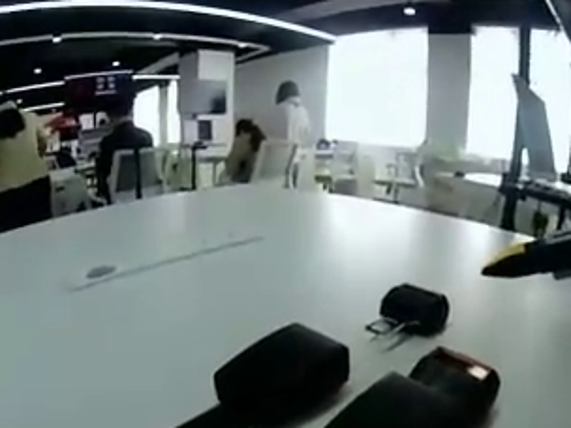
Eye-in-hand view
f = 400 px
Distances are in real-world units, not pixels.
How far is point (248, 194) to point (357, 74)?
Roughly 374.8 cm.

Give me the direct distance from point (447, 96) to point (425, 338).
Roughly 372.7 cm.

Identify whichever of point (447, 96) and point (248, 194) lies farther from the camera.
Point (447, 96).

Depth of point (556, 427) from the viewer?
Roughly 17.8 cm.

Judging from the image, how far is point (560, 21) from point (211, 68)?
Roughly 483.8 cm.

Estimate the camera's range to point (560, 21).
Roughly 72.0 cm.

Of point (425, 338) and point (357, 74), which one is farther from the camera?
Point (357, 74).

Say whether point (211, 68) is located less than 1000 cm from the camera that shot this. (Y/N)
Y.

